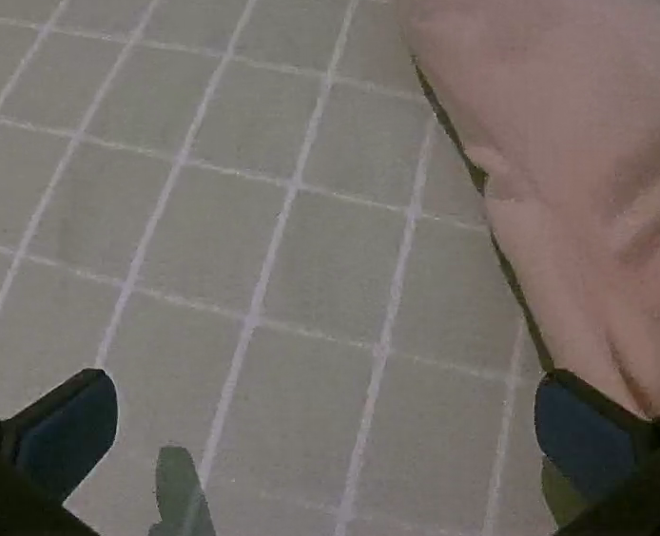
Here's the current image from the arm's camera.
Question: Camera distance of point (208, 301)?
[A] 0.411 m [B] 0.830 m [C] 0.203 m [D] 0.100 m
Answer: [C]

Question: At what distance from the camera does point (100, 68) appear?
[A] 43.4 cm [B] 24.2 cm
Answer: [B]

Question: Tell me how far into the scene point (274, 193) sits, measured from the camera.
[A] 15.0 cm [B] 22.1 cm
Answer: [B]

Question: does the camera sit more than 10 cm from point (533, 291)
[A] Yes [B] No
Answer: [A]

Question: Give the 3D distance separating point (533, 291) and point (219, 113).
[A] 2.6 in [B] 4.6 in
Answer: [B]

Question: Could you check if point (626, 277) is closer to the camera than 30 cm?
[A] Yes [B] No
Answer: [A]

